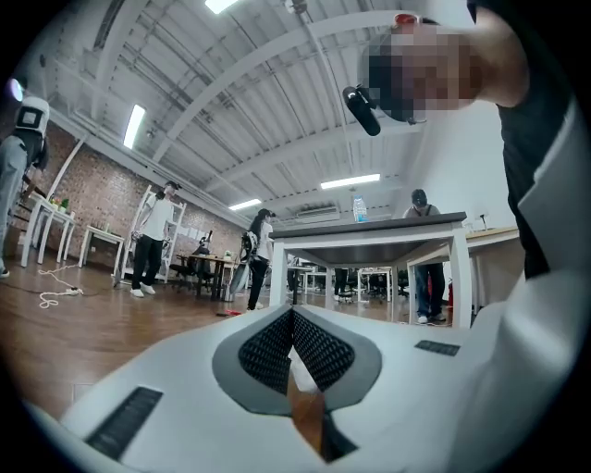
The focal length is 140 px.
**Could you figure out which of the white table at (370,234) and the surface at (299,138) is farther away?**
The surface at (299,138).

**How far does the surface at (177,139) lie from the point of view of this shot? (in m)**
2.044 m.

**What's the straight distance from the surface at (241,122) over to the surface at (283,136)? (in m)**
0.802 m.

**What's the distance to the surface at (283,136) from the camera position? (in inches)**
90.0 in.

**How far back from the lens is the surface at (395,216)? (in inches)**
171.8 in.

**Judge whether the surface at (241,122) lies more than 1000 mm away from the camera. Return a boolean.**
True

